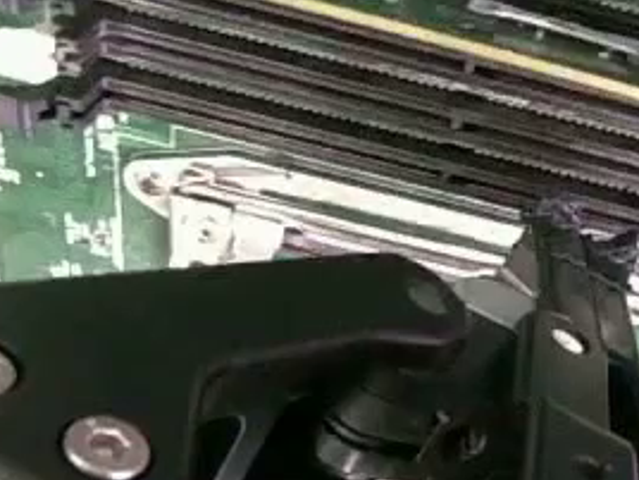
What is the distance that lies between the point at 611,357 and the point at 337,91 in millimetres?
72

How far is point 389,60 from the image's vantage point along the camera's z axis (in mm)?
162

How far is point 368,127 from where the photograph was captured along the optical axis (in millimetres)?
172

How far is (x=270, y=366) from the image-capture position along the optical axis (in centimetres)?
9.2

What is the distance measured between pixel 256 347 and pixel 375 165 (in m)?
0.088

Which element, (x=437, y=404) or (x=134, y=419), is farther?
(x=437, y=404)

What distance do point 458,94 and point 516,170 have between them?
0.017 meters

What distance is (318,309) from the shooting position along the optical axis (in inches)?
3.95

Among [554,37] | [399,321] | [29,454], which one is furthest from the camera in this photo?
[554,37]

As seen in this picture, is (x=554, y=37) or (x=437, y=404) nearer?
(x=437, y=404)

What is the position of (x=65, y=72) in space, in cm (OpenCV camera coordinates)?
(-4.2, -2.8, 17.5)

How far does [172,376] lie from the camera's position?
0.084 meters

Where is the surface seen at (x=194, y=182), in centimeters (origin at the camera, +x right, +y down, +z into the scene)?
(-2.3, -1.1, 18.8)

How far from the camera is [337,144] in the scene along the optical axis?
174 millimetres

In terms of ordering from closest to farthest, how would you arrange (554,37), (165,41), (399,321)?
(399,321) < (554,37) < (165,41)

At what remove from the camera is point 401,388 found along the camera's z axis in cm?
10.5

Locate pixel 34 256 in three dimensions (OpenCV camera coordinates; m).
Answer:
(-0.058, 0.004, 0.209)

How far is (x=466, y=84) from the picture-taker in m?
0.162

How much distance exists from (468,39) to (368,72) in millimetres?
23

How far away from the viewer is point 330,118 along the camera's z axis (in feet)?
0.569

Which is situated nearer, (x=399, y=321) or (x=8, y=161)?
(x=399, y=321)

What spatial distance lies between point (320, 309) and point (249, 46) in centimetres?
8.0
